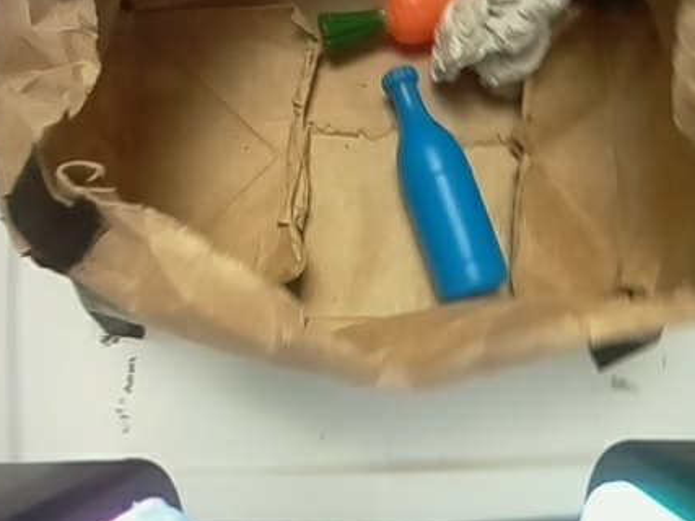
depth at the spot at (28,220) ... 14.4 cm
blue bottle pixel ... (446,207)
